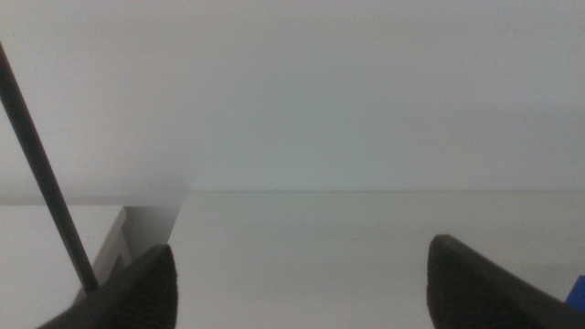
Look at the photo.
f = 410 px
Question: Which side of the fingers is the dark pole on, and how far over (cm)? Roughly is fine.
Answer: left: 28 centimeters

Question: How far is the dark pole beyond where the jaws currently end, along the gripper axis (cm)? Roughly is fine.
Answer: about 30 centimeters

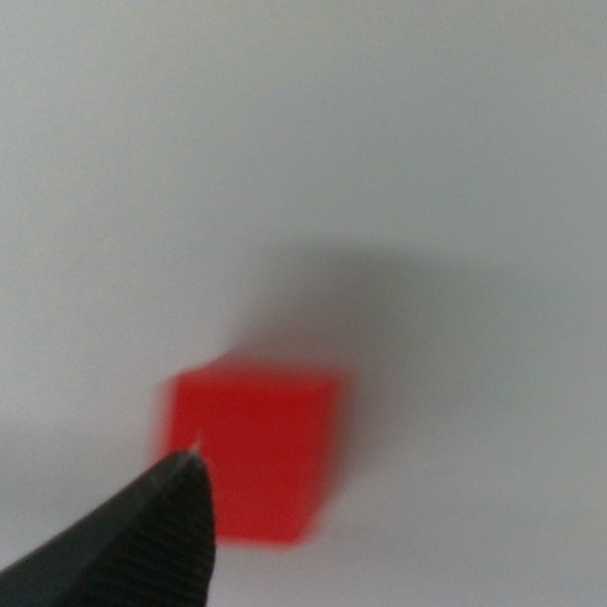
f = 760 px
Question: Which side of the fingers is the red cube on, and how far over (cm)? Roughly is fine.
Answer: left: 5 centimeters

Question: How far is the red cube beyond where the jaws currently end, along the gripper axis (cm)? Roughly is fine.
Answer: about 11 centimeters

